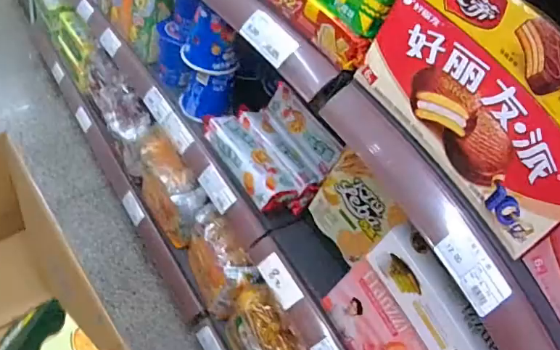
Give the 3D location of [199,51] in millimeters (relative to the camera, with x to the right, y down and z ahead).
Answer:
(-121, -201, 695)

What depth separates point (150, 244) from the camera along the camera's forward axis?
1.022 meters

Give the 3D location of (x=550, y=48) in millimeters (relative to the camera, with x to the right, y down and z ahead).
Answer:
(219, -108, 298)

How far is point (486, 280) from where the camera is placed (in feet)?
1.198

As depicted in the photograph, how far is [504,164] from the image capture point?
36.1cm

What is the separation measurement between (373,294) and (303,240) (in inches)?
6.78

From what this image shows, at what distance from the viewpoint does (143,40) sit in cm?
83.4

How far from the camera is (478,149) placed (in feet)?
1.232

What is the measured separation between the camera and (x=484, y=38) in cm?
34.2

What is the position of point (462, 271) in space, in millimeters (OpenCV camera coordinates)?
(170, 78, 376)

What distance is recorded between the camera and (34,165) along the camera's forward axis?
1.104 meters

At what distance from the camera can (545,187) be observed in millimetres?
333

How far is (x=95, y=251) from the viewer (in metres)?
0.982
